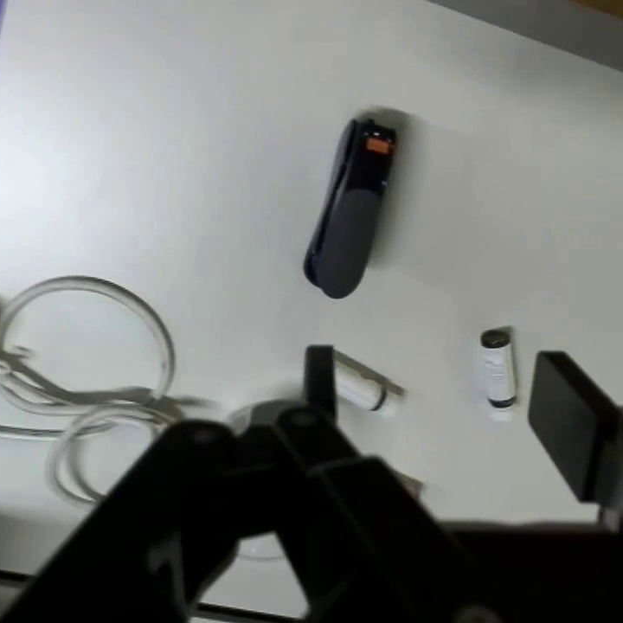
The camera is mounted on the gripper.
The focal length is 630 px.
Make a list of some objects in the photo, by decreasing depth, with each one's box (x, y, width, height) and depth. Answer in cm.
1. white battery: [479, 329, 38, 92]; 54.6 cm
2. black stapler: [304, 118, 93, 181]; 45.3 cm

